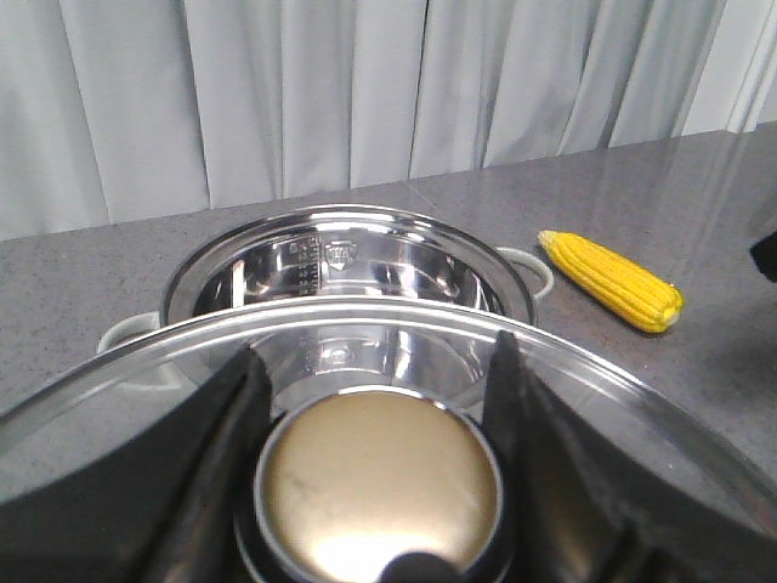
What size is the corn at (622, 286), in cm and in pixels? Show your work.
Real size: about 17.3 cm
Edge pixels: (540, 237), (676, 319)
Size in the image = sqrt((676 - 540)^2 + (319 - 237)^2) = 159 px
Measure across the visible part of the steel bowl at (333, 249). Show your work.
Real size: about 22.3 cm
Edge pixels: (181, 265), (510, 263)
Size in the image = sqrt((510 - 181)^2 + (265 - 263)^2) = 329 px
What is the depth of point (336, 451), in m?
0.095
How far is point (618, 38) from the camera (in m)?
0.882
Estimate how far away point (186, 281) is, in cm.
38.4
